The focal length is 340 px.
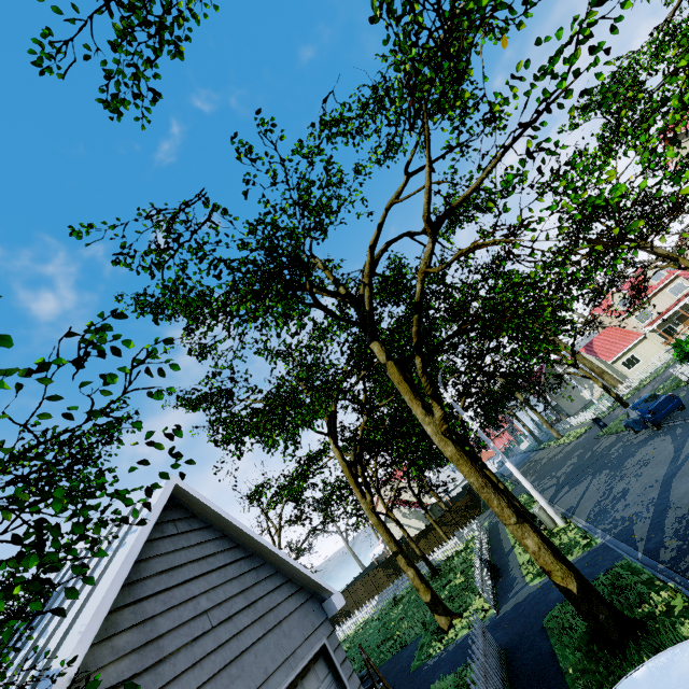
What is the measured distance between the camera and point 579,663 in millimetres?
6742

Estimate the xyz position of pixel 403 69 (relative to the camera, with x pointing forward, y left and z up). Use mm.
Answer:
(4992, -850, 3986)

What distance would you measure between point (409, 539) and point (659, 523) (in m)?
17.4

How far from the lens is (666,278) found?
139ft

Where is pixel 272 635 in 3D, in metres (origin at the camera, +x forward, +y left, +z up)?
(5.95, 1.24, -5.03)

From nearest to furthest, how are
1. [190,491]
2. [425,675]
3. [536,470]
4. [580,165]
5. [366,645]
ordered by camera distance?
[580,165]
[190,491]
[425,675]
[366,645]
[536,470]

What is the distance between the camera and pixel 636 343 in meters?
42.4

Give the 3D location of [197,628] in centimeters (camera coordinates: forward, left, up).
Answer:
(498, 212, -410)

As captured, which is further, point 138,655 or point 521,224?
point 521,224

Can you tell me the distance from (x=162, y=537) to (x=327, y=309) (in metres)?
6.55

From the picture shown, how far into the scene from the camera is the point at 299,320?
25.7ft

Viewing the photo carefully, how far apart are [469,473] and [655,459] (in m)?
11.7

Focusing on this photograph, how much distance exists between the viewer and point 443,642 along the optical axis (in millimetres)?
12180

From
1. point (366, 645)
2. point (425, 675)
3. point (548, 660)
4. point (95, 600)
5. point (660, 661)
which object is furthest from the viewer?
point (366, 645)

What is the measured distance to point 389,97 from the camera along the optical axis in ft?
33.4

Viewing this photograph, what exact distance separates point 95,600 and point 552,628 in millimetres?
9967

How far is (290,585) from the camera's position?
7.18 meters

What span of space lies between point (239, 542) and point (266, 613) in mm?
1295

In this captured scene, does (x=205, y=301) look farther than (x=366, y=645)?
No

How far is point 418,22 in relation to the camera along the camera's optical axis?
443 cm

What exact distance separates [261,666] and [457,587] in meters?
14.9

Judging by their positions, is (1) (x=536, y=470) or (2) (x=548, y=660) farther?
(1) (x=536, y=470)

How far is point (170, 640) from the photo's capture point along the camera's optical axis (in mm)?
4582
